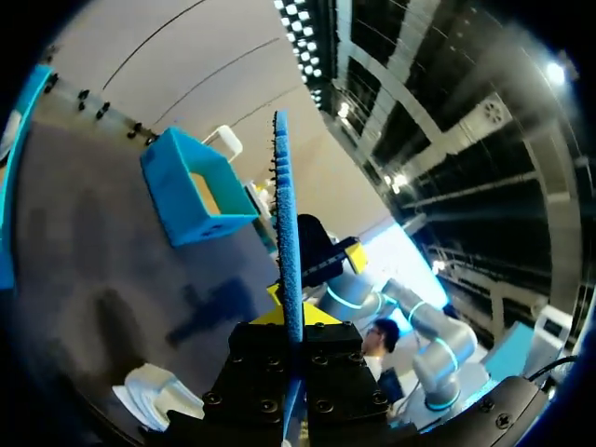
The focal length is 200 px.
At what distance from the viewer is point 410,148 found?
4305mm

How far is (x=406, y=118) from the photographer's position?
373.6 centimetres

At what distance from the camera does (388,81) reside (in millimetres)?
3329

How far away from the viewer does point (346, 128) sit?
6.05 m

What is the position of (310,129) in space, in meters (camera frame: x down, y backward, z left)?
(-1.392, -2.543, -0.202)

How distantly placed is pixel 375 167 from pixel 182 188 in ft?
21.74

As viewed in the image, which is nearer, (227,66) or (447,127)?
(227,66)

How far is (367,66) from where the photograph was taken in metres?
3.50

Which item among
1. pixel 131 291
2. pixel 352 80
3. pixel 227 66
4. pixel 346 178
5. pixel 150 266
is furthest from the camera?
pixel 352 80

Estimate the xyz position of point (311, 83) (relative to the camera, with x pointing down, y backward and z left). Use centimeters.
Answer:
(-465.8, -507.7, -48.9)

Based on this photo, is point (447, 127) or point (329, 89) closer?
point (447, 127)

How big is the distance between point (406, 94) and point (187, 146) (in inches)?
188.96

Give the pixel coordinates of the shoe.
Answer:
(154, 392)

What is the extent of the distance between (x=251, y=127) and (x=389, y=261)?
2.29 metres

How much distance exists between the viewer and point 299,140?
2.62 metres

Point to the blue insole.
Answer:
(284, 214)

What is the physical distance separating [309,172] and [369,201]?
0.88 m

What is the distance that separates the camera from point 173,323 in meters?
0.30

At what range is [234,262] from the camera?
0.67 m
